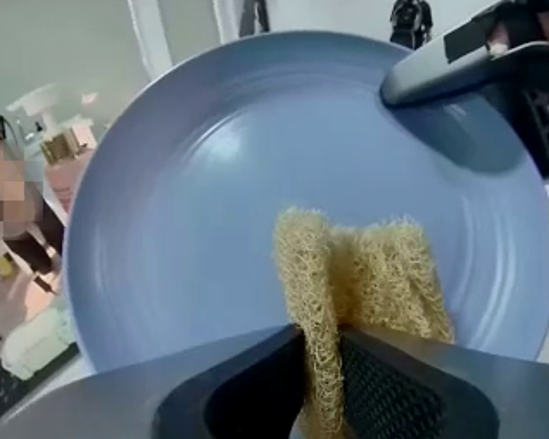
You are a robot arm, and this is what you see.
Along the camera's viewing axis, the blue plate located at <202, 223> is 0.127 m out.
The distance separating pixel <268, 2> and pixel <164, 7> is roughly 1.540 m.
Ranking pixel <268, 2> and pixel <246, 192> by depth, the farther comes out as pixel <268, 2>.
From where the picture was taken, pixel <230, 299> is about 0.119 m away.
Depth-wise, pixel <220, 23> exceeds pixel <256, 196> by 2.529 m.
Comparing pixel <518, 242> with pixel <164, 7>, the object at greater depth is pixel <164, 7>.
